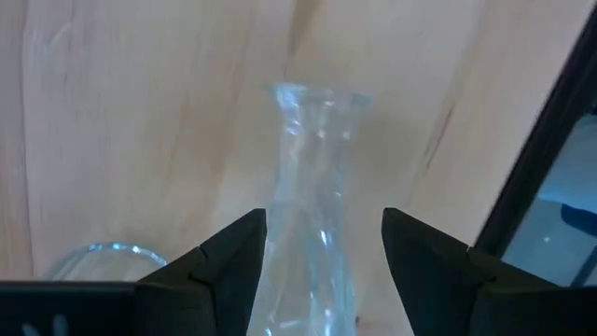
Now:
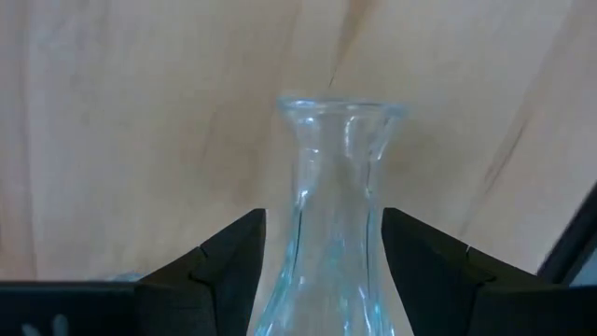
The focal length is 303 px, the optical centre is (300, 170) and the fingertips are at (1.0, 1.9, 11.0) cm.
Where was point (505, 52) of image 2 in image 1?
[430, 49]
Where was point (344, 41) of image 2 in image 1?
[293, 37]
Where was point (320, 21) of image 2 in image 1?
[273, 20]
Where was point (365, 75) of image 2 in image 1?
[313, 67]
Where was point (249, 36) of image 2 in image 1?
[214, 36]
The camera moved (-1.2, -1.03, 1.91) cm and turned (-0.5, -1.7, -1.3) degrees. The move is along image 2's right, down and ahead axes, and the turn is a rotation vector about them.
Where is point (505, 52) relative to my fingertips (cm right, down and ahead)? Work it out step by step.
Match in image 1: (430, 49)
Lens distortion: small
With the camera's turn undone = (430, 49) rotated by (0.5, 1.7, 1.3) degrees = (444, 47)
Disparity in x = 444 - 505 = -61 px
Pixels from centre = 444 - 300 = 144 px
Depth = (focal length · move right - pixels from centre · move ahead) / disparity = (303 · (-1.2) - 144 · 1.91) / (-61) = (-363.6 - 275.04) / (-61) = -638.64 / (-61) = 10.5 cm
Right of the camera = (x - centre x) · depth / focal length = (505 - 300) · 10.5 / 303 = 7.1 cm
Down from the camera = (y - centre y) · depth / focal length = (52 - 170) · 10.5 / 303 = -4.1 cm
Offset = (right, down, depth) - fingertips = (7.1, -4.1, 10.5) - (1.0, 1.9, 11.0) = (6.1, -6.0, -0.5) cm
Between the fingers? no
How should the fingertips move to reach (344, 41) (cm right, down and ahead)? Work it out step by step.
Match in image 1: (293, 37)
Lens distortion: small
With the camera's turn undone = (293, 37) rotated by (0.5, 1.7, 1.3) degrees = (305, 34)
Disparity in x = 305 - 344 = -39 px
Pixels from centre = 305 - 300 = 5 px
Depth = (focal length · move right - pixels from centre · move ahead) / disparity = (303 · (-1.2) - 5 · 1.91) / (-39) = (-363.6 - 9.55) / (-39) = -373.15 / (-39) = 9.6 cm
Right of the camera = (x - centre x) · depth / focal length = (344 - 300) · 9.6 / 303 = 1.4 cm
Down from the camera = (y - centre y) · depth / focal length = (41 - 170) · 9.6 / 303 = -4.1 cm
Offset = (right, down, depth) - fingertips = (1.4, -4.1, 9.6) - (1.0, 1.9, 11.0) = (0.4, -6.0, -1.4) cm
Between the fingers? no
